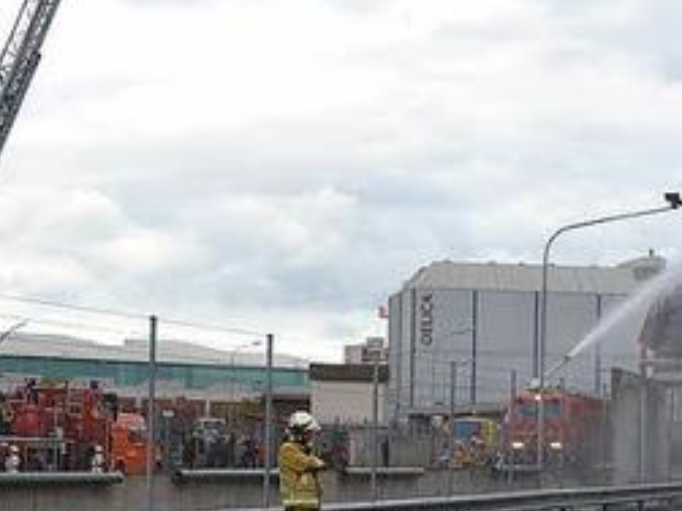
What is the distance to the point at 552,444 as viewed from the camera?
128ft

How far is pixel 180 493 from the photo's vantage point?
2238 cm

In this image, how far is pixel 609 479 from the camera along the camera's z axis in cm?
3789

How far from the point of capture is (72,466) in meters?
27.0

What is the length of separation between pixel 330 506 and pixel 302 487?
4.78 feet

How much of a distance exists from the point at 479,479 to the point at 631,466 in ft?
26.2

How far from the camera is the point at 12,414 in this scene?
30449 millimetres

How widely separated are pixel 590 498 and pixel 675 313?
30881 millimetres

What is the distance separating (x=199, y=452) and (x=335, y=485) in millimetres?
4530

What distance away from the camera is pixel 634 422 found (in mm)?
40243

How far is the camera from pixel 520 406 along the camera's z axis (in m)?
44.5

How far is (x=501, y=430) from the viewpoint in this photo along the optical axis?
4455 centimetres

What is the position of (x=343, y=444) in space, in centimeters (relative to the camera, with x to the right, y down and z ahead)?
(4, 339, 3518)

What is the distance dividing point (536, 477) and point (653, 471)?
8.56m

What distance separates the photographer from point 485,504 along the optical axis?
70.9ft

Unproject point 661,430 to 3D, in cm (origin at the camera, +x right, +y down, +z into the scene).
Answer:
(666, 363, 4112)

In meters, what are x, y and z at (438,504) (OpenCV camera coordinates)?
(1.00, 2.56, 20.28)
